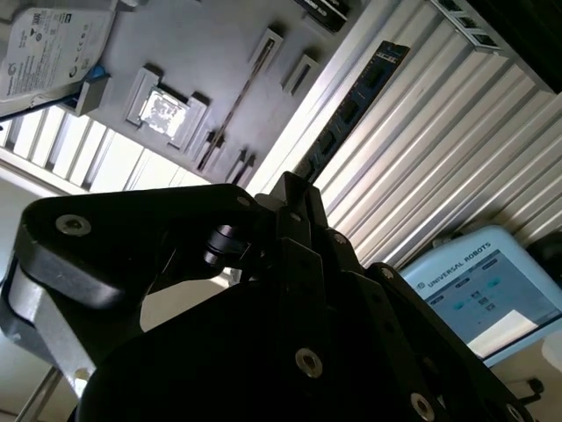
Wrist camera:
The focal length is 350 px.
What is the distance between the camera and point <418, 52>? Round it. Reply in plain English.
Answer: From the viewpoint of this photo, point <418, 52> is 31 cm away.
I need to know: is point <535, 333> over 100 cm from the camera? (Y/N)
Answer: N
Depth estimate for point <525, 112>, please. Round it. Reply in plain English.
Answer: The camera sees point <525, 112> at a depth of 33 cm.
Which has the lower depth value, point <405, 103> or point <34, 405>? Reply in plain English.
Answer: Of point <405, 103> and point <34, 405>, nearest the camera position is point <405, 103>.
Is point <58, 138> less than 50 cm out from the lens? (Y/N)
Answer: Y
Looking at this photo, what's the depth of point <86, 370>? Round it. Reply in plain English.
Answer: The depth of point <86, 370> is 6 cm.
